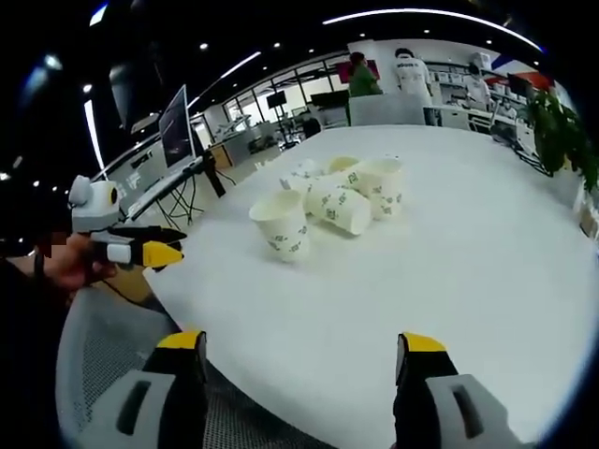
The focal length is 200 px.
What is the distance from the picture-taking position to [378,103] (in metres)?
0.85

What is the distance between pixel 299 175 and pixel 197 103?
246.51 inches

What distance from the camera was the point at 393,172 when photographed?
0.24 meters

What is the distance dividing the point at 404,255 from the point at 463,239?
100mm

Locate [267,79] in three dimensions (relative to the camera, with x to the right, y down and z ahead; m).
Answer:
(-0.899, -4.331, 4.023)

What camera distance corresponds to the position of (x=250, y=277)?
0.28 meters

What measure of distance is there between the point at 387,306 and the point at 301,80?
220.71 inches

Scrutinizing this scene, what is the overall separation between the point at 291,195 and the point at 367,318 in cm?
17.6

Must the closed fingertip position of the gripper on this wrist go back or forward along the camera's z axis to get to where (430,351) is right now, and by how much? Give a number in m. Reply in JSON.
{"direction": "back", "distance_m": 0.060}

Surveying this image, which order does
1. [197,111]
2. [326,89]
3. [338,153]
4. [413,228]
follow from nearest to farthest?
[413,228]
[338,153]
[326,89]
[197,111]

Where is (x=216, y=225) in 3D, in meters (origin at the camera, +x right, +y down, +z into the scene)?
(-0.206, -0.031, 0.454)

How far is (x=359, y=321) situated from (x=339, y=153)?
57.0 centimetres

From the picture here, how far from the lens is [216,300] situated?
261mm

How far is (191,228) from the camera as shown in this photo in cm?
49.9

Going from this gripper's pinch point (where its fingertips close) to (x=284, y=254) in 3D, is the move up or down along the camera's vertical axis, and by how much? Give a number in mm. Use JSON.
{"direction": "up", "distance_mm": 33}

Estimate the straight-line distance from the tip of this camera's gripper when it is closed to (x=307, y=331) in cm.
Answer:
7.7

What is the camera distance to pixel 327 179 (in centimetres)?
29.7

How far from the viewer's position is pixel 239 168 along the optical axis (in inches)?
153.69

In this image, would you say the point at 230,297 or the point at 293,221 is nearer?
the point at 293,221

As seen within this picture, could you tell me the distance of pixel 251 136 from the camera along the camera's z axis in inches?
171.17

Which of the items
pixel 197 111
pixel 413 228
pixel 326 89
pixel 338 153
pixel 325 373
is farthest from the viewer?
pixel 197 111

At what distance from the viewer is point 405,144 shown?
0.55 m

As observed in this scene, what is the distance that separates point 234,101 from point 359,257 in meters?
6.30

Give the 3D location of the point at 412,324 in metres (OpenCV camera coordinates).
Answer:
(0.111, 0.085, 0.159)

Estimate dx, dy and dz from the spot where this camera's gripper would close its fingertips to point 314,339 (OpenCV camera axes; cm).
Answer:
(0.4, 4.7, 5.5)

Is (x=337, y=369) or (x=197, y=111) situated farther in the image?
(x=197, y=111)

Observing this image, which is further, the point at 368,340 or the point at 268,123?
the point at 268,123
